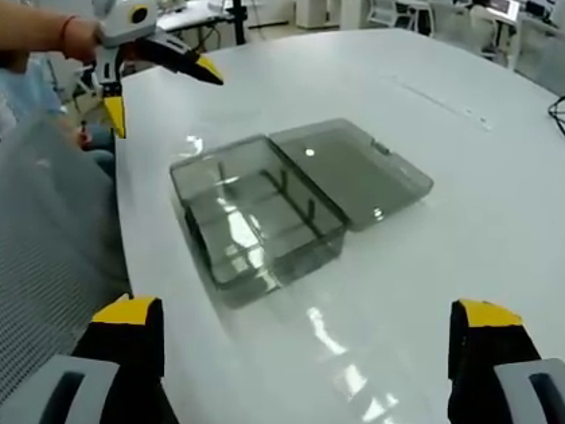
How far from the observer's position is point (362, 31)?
0.933 m

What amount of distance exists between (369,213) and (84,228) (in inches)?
12.11

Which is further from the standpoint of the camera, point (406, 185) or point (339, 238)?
point (406, 185)

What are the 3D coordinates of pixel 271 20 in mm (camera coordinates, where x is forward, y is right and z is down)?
(4215, -272, -3345)

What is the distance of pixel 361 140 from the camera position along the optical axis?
33.3 cm

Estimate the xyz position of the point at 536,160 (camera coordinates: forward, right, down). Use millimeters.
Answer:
(326, 417, -70)

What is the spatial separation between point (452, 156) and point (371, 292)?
0.814 feet

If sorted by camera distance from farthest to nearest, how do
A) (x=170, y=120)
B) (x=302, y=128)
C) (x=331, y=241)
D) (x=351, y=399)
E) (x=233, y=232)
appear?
(x=170, y=120) → (x=302, y=128) → (x=233, y=232) → (x=331, y=241) → (x=351, y=399)

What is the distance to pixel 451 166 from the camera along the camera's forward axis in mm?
330

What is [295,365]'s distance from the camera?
0.188 m

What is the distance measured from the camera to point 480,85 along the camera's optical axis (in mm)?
547

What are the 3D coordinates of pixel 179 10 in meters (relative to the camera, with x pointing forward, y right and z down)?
(2.215, -1.107, -1.983)

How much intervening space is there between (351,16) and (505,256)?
397.8 cm

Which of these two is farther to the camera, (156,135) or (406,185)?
(156,135)

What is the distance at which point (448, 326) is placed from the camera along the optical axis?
7.54 inches

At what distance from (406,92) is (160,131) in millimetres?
472

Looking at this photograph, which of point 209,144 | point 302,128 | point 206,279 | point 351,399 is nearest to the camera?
point 351,399

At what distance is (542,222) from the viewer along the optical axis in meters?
0.244

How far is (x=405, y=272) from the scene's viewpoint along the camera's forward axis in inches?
9.18

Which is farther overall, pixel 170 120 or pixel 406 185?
pixel 170 120

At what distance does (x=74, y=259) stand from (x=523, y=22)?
76.50 inches

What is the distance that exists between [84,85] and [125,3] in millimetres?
2381

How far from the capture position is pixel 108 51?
0.253 m
